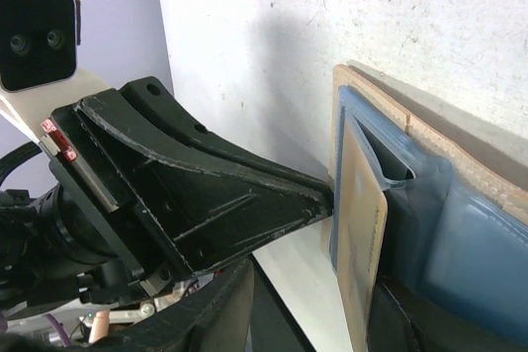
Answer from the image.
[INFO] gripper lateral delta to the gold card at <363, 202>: 0.8 inches to the right
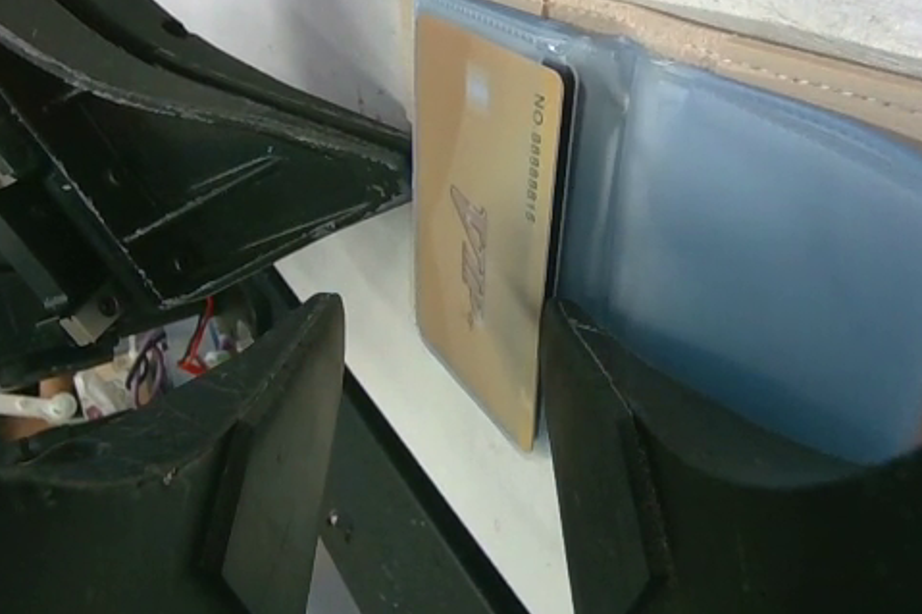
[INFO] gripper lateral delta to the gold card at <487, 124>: 0.4 inches to the right
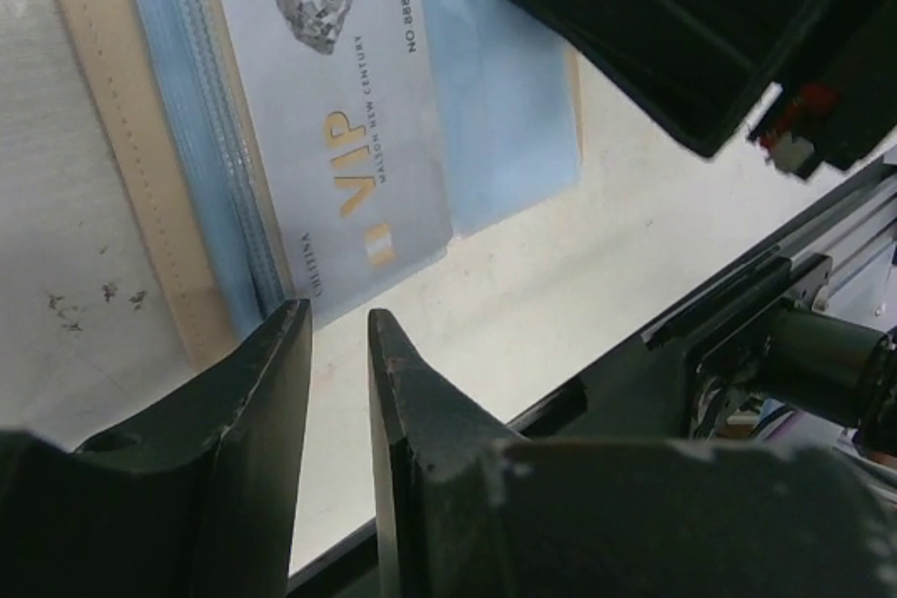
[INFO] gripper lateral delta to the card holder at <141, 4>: 1.7 inches to the left
